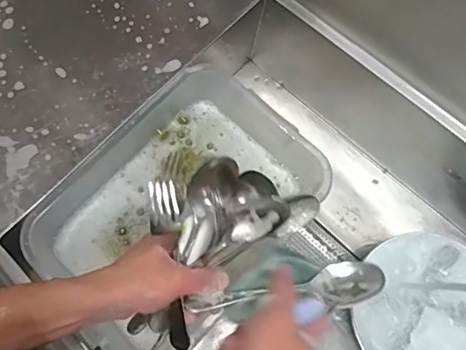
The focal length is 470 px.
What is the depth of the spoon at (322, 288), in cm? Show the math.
Edges: (193, 313), (375, 265)
True span across the view ≈ 18.4 cm
Apparent span = √((375 - 193)² + (313 - 265)²) = 188 px
Distance = focal length · true span / apparent span = 470 · 18.4 / 188 = 46.0 cm
